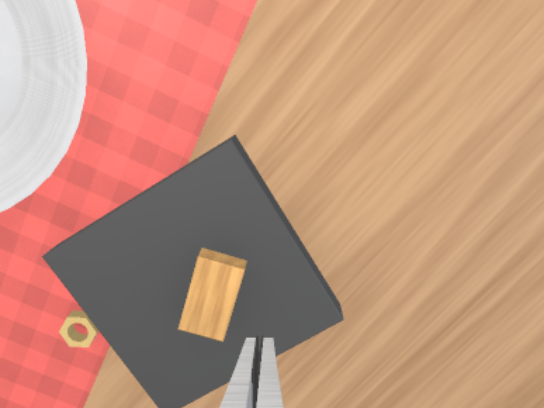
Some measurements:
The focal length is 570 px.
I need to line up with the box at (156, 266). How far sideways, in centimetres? About 6.4 centimetres left.
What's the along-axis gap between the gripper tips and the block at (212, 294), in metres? 0.121 metres ahead.
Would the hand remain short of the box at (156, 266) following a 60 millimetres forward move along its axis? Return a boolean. true
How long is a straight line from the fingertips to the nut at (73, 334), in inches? About 8.3 inches from the nut at (73, 334).
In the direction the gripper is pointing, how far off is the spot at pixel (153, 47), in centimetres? Still 16.4 centimetres.
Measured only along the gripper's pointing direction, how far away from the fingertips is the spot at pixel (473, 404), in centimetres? About 16.2 centimetres along the axis.
